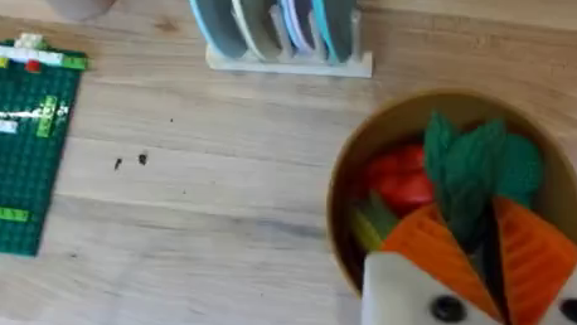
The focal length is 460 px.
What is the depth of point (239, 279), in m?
0.336
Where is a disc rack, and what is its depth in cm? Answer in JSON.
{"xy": [294, 66], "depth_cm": 37.0}
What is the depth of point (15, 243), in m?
0.339
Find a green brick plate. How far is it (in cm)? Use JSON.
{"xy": [10, 137], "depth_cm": 35.5}
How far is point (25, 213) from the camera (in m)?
0.342
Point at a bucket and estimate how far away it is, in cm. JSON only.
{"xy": [342, 207], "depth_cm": 27.2}
